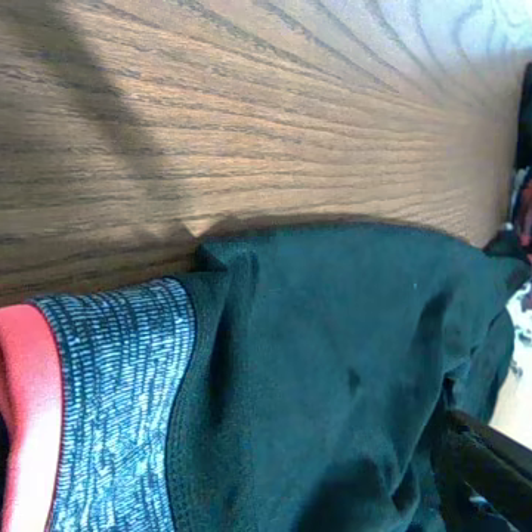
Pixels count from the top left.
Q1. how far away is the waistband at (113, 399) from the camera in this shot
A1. The waistband at (113, 399) appears at a camera distance of 9.6 cm.

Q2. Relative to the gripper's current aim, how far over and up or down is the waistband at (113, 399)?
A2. The horizontal and vertical correction to target the waistband at (113, 399) is 1.9 cm left and 0.6 cm up.

